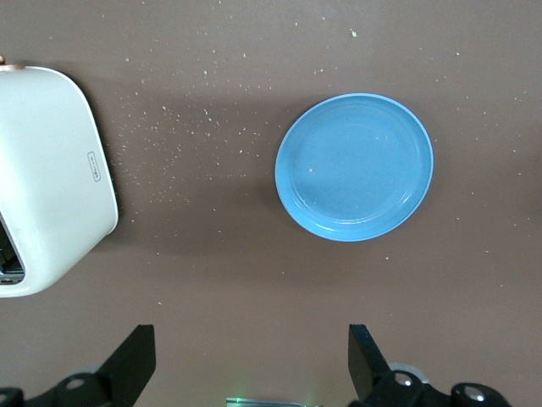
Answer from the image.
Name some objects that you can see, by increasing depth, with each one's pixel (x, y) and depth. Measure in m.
1. white toaster: [58, 200], 0.344 m
2. blue plate: [352, 167], 0.431 m

